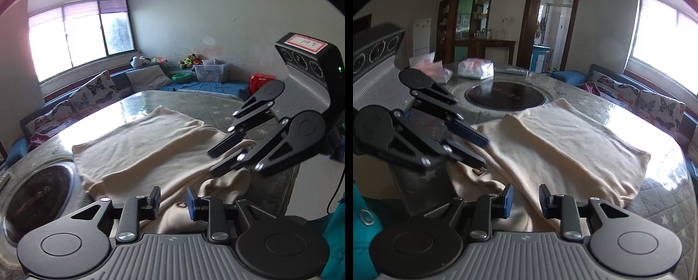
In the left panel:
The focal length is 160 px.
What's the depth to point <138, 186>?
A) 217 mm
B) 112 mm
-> A
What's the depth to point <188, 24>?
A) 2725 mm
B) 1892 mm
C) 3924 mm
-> B
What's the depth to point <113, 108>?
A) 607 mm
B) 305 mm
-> A
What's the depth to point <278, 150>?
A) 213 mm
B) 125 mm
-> B
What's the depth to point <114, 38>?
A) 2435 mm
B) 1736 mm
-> A
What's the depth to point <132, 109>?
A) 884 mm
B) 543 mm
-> B
